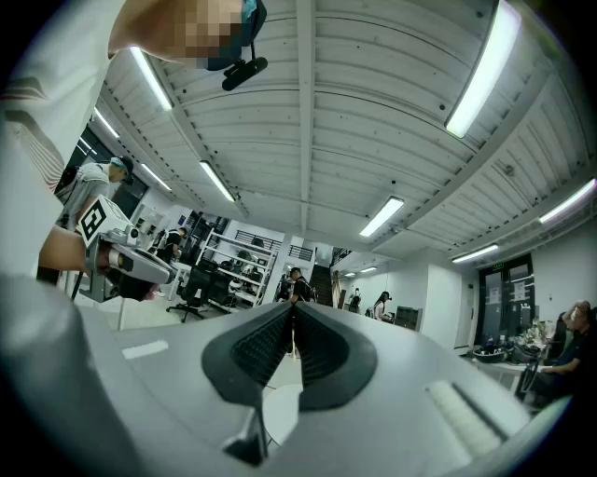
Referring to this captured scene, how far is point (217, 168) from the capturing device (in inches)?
104.38

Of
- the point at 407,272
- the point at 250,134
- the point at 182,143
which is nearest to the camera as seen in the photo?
the point at 250,134

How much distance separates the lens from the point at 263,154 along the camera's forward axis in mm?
2072

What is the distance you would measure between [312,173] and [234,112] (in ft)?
4.847

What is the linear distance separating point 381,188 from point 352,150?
83.5 cm

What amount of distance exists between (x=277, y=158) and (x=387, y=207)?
1822mm

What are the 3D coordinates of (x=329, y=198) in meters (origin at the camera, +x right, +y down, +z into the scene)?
(0.639, -0.713, 2.667)

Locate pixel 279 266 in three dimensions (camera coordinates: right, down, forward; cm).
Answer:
(-50.5, 90.9, 400.1)

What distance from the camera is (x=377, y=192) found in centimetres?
211.1

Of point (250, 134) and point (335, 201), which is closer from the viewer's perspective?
point (250, 134)

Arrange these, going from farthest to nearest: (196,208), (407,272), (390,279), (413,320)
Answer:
(196,208) → (390,279) → (407,272) → (413,320)

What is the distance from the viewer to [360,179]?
6.544 feet

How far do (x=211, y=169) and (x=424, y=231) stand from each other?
4.473 m

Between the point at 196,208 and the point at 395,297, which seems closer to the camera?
the point at 395,297

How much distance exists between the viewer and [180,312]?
2017 millimetres

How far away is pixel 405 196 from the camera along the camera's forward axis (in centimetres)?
194.0

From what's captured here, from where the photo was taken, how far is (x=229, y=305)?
2983 millimetres

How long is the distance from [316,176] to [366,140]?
3.187 ft

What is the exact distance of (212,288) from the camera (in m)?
2.482

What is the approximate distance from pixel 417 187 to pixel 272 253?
3306 millimetres

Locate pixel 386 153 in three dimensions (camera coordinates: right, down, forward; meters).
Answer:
(1.131, -1.038, 1.460)

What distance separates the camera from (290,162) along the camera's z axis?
83.23 inches

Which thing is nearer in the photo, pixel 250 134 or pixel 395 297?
pixel 250 134
